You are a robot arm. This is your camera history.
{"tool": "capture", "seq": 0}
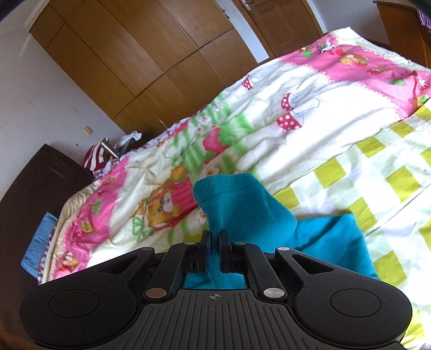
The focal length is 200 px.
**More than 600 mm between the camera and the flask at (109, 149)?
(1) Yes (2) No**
1

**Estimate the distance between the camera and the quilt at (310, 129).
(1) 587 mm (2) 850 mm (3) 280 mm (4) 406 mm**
4

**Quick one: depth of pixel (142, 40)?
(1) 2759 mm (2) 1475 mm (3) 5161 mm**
2

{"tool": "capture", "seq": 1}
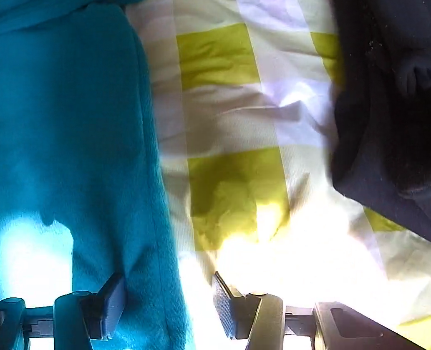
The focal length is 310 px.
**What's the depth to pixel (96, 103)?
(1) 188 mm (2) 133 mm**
1

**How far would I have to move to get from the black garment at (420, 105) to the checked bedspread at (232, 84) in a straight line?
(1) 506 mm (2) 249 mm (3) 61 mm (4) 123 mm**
4

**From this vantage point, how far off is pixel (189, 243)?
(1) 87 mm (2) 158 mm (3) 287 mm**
2

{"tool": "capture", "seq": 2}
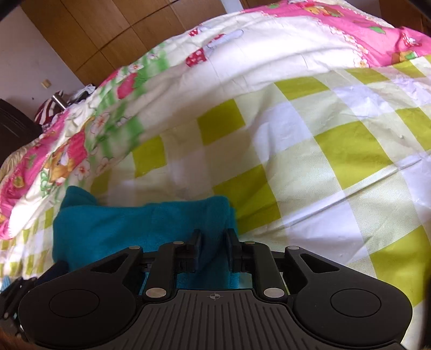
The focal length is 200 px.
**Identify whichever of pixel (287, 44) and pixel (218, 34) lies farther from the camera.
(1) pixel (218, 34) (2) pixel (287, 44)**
1

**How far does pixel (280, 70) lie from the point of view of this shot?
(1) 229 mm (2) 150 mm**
1

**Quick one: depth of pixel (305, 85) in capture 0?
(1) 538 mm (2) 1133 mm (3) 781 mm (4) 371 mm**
1

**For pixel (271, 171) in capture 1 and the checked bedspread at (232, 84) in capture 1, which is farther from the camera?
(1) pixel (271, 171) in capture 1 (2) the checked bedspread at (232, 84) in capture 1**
2

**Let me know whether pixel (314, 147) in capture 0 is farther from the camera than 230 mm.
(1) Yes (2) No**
1

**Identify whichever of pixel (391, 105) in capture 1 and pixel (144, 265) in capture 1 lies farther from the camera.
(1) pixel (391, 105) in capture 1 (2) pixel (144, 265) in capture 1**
1

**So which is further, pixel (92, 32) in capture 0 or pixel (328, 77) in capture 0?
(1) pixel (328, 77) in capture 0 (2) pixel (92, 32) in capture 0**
2

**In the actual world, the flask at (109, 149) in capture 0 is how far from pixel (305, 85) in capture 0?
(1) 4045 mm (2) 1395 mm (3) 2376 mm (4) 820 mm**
2

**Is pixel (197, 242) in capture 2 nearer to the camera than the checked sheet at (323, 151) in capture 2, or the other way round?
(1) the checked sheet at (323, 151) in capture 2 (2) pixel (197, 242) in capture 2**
2

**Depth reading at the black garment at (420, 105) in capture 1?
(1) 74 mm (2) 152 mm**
2

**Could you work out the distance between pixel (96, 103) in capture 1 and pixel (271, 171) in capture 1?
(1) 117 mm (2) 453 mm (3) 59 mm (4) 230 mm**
1

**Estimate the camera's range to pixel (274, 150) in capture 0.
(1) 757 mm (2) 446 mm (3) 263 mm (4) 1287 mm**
2

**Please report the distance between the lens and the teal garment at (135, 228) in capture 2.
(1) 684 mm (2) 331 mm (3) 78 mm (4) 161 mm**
4

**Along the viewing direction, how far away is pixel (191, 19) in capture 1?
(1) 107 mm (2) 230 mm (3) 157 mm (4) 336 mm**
2

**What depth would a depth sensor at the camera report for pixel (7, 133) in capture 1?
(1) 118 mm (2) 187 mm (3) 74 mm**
2

